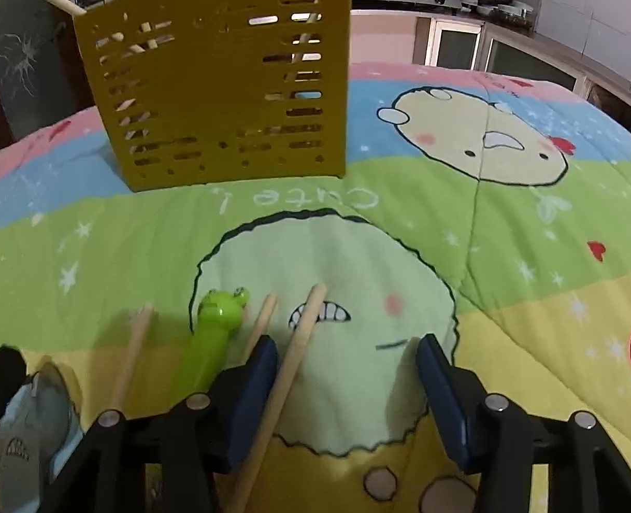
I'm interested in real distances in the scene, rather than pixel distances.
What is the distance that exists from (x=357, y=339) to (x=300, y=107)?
4.76 inches

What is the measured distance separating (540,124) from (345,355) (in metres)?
0.279

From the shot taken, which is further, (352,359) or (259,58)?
(259,58)

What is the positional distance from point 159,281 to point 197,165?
0.265 ft

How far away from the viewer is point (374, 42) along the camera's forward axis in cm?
100.8

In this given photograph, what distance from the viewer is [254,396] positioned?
0.293 ft

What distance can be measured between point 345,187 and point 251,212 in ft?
0.181

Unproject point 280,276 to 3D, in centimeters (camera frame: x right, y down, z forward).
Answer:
(-1.6, 0.9, 13.9)

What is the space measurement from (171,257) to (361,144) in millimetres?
141

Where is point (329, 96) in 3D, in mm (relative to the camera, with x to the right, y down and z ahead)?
(6, -85, 154)

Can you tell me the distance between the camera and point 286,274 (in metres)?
0.140

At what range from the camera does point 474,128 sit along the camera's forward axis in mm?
212

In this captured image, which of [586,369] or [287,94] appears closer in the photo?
[586,369]

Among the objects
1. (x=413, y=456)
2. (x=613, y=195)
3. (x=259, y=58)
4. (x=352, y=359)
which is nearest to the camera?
(x=413, y=456)

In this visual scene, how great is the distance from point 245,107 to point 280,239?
2.97 inches

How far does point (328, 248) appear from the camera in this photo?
0.487ft

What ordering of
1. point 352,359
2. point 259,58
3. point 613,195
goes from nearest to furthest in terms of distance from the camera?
1. point 352,359
2. point 259,58
3. point 613,195

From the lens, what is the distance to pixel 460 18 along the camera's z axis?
970mm

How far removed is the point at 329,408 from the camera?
10.3cm

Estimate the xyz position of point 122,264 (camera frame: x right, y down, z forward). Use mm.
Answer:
(-104, 4, 148)

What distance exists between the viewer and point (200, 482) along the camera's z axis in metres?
0.051

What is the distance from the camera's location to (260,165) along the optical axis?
0.610 feet
